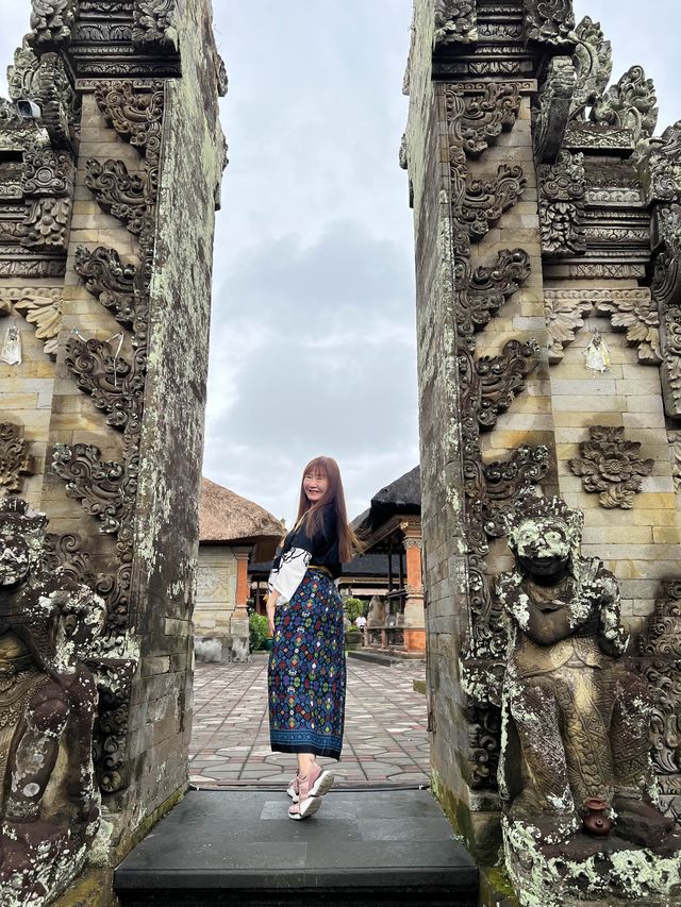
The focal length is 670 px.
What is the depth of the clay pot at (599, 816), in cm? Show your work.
Endpoints: (597, 797), (597, 836)
Real size ≈ 15.7 cm
Size in the image = 836 - 797 = 39 px
Depth = focal length · real size / size in the image = 670 · 15.7 / 39 = 269.7 cm
